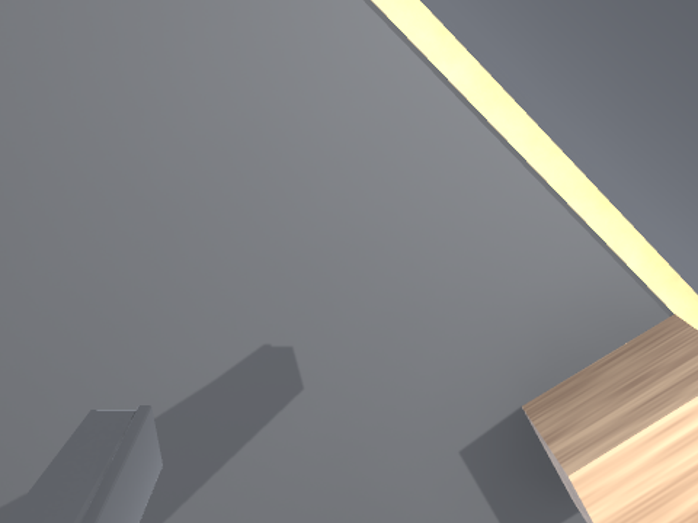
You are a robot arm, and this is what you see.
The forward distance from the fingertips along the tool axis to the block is 6.9 cm.
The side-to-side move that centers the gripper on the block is 5.9 cm right.
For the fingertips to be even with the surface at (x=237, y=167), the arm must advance 10.5 cm.
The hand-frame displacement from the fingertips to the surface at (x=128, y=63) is 8.4 cm left, 3.0 cm up and 10.7 cm forward.
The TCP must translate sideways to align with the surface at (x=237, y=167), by 5.7 cm left.
